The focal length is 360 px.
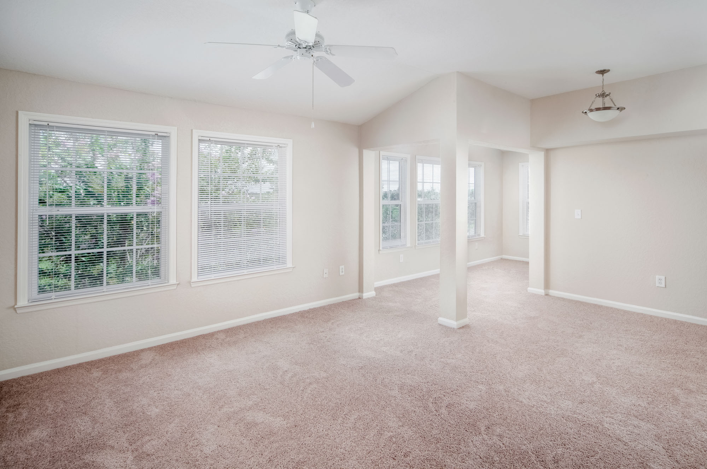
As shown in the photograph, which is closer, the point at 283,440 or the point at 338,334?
the point at 283,440

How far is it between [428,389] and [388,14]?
2720 millimetres

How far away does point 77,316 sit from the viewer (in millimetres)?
3082

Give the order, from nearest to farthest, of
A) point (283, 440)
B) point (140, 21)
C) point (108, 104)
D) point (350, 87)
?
point (283, 440), point (140, 21), point (108, 104), point (350, 87)

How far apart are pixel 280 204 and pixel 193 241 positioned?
1.07m

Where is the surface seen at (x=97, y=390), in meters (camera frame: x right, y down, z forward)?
(-1.89, 1.15, 2.66)

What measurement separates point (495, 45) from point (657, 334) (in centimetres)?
329

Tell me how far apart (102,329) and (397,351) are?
2.64 m

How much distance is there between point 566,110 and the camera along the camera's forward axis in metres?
4.47

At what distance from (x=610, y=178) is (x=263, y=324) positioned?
458cm

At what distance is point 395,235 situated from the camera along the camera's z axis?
623 centimetres

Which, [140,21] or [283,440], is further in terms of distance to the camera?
[140,21]

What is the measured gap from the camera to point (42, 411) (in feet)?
7.86

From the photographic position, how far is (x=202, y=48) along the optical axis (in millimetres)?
2846

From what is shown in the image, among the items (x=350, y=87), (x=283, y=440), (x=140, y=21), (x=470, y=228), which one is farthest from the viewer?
(x=470, y=228)

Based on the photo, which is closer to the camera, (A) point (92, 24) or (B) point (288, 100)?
(A) point (92, 24)

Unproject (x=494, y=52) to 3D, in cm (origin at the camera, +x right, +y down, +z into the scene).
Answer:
(128, -164, 326)

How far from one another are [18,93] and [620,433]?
4.79 m

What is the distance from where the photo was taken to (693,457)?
1.92 metres

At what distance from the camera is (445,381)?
274 cm

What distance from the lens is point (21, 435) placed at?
215 cm

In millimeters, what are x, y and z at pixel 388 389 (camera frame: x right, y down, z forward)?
(258, 1137, 2639)

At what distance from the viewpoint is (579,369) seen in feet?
9.62
